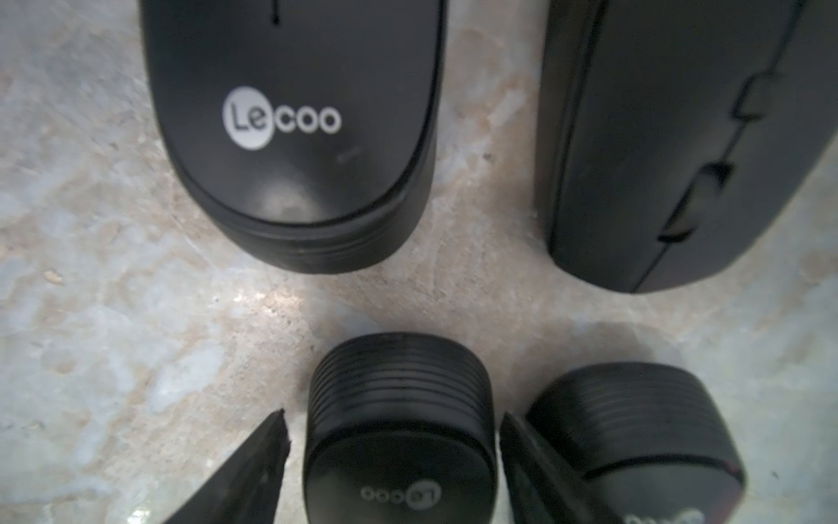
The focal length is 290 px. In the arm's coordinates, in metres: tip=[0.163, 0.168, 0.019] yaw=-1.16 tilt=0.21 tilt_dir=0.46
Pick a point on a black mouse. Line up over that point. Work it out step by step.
Black mouse: pixel (295, 91)
Where the gripper would land: (402, 429)
Gap right in the image ≈ -0.020 m
Gap up in the image ≈ 0.087 m
Image right, in the arm's axes = (cos(yaw), sin(yaw)) = (cos(-1.16), sin(-1.16)) = (0.399, -0.917)
Image up, in the arm's axes = (-sin(yaw), cos(yaw)) = (0.917, 0.399)
Move = gap right × image right + gap up × image up = -0.020 × (0.399, -0.917) + 0.087 × (0.917, 0.399) = (0.072, 0.053) m
New position = tip + move = (0.163, 0.168) + (0.072, 0.053) = (0.235, 0.221) m
Distance to move = √(0.072² + 0.053²) = 0.089 m
Lined up before the move (within 0.02 m)? 0.089 ≥ 0.02, so no
